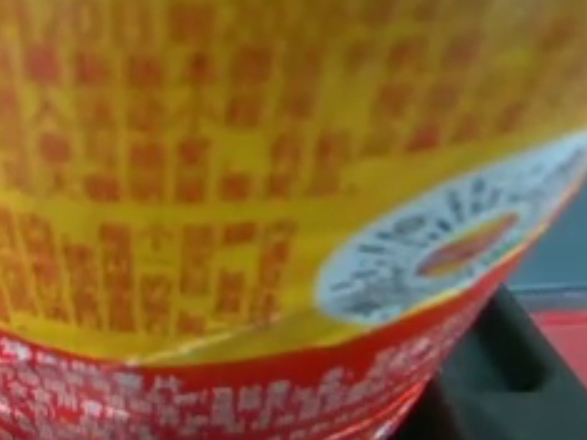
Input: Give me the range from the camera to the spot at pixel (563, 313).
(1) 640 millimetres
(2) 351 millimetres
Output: 2
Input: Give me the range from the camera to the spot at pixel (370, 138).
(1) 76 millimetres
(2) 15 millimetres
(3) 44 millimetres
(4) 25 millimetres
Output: 3
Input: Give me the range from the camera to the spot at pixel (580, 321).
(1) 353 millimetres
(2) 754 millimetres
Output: 1
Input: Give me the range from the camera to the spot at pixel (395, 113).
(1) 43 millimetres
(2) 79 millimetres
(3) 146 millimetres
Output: 1
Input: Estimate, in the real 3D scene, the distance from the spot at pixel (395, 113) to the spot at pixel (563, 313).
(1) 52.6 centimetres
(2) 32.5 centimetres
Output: 2
